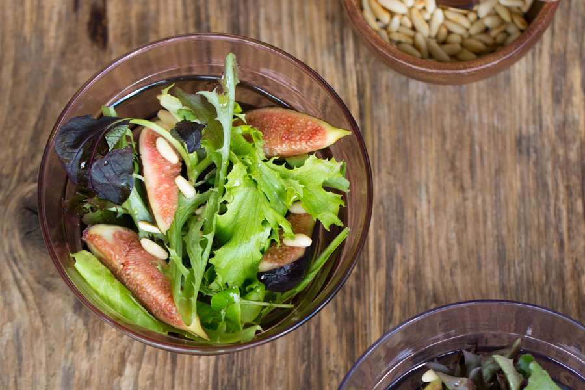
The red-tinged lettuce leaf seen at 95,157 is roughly 30 millimeters across.
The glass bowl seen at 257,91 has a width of 135 millimeters.
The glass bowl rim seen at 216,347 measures 132 millimeters across.
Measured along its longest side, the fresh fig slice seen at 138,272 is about 63 millimeters.
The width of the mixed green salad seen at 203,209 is 111 millimeters.
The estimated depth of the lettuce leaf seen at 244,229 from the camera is 407 millimeters.
